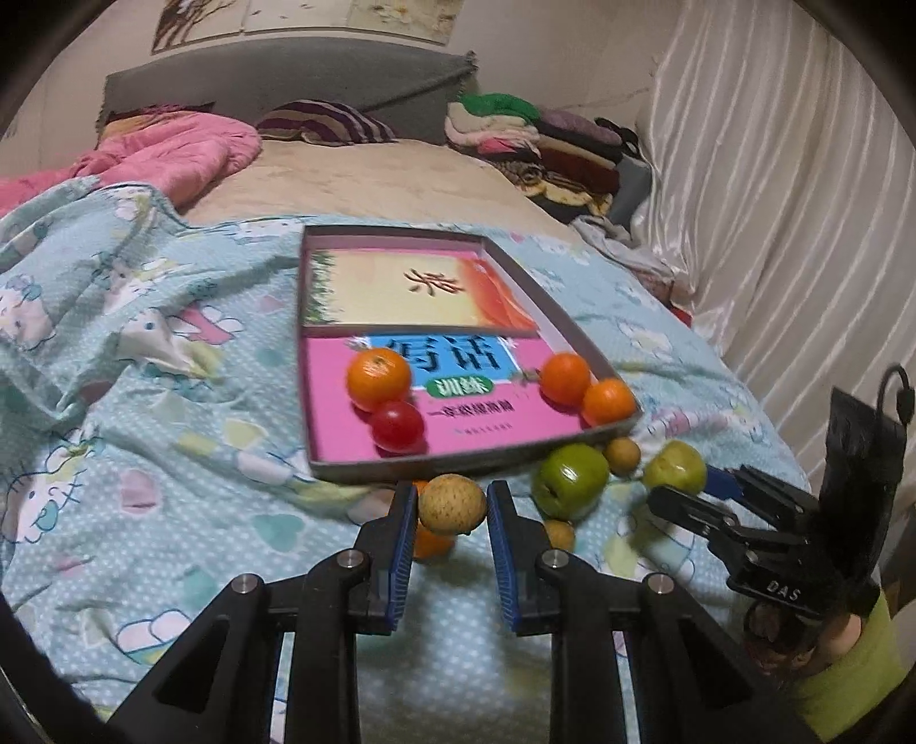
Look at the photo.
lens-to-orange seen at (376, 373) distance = 7.5 inches
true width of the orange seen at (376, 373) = 1.5 inches
